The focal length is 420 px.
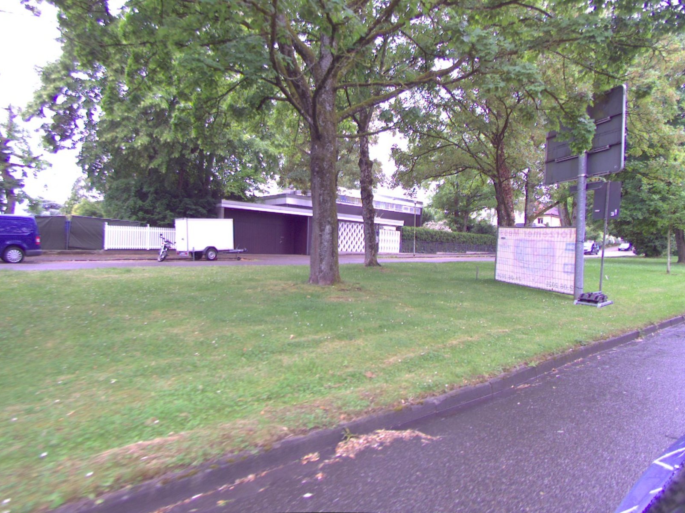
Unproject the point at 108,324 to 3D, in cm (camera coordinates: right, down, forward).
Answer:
(-351, 99, 626)

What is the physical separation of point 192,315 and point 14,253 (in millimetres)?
13017

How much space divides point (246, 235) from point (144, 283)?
21.2m

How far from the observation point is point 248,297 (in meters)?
8.65

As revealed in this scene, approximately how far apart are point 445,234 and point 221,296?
3987 centimetres

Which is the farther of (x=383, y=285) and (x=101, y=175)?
(x=101, y=175)

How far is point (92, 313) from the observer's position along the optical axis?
6733 millimetres

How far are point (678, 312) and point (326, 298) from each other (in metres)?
7.94

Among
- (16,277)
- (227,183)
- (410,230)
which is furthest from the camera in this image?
(410,230)

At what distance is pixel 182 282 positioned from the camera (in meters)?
10.1

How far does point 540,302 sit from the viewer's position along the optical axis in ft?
33.0

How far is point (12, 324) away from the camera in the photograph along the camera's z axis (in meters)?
5.96

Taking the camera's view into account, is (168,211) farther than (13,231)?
Yes

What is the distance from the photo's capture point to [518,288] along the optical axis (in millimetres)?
12189

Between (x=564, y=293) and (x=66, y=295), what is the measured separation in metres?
11.9

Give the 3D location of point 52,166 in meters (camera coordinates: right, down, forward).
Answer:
(-25.98, -7.82, 37.08)

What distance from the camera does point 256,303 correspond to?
815 centimetres

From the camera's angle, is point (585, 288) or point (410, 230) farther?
point (410, 230)

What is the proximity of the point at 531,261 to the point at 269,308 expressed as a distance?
8.87 m

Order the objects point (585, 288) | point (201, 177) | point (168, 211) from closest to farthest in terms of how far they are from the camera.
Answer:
point (585, 288), point (168, 211), point (201, 177)

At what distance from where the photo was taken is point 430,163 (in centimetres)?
1974

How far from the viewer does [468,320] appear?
25.2 feet

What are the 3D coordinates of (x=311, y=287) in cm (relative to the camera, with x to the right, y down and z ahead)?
(-71, 68, 962)
